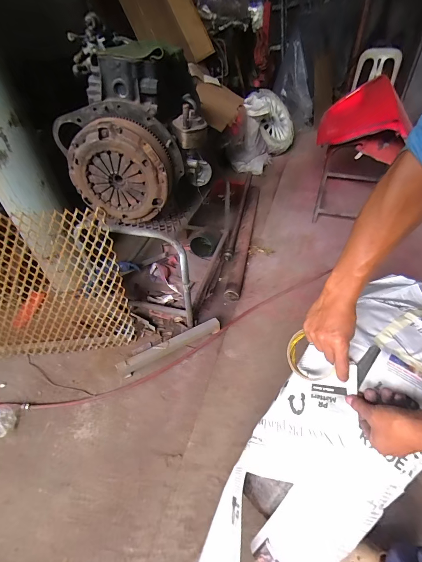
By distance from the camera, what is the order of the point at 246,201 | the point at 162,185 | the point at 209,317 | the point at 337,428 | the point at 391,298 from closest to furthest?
the point at 337,428, the point at 391,298, the point at 162,185, the point at 209,317, the point at 246,201

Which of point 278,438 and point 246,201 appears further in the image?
point 246,201

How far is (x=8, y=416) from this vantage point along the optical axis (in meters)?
1.029

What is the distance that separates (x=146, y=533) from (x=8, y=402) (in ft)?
2.302

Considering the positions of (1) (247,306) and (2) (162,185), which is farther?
(1) (247,306)

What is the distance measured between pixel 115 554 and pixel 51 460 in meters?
0.355

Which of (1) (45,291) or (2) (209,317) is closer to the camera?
(1) (45,291)

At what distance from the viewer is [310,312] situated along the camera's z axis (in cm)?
45.5

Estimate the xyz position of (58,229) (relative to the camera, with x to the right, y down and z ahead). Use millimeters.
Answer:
(-491, -168, 903)

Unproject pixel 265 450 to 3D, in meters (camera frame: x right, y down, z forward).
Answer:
(0.093, 0.292, 0.482)

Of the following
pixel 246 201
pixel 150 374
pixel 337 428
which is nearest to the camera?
pixel 337 428

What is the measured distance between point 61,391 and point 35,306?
0.355 meters

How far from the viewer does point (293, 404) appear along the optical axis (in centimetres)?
47.5

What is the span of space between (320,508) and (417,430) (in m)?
0.218

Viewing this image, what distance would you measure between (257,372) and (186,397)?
29.6 cm

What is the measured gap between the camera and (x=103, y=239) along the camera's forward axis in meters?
0.947

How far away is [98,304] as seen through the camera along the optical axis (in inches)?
43.78

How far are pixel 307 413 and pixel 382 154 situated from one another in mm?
1643

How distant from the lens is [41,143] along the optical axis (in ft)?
2.895

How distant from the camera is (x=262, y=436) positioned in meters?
0.493

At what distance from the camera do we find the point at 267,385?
107.6 centimetres

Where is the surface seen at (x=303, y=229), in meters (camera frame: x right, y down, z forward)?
(0.639, -0.355, 1.929)

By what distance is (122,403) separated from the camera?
1.067 metres
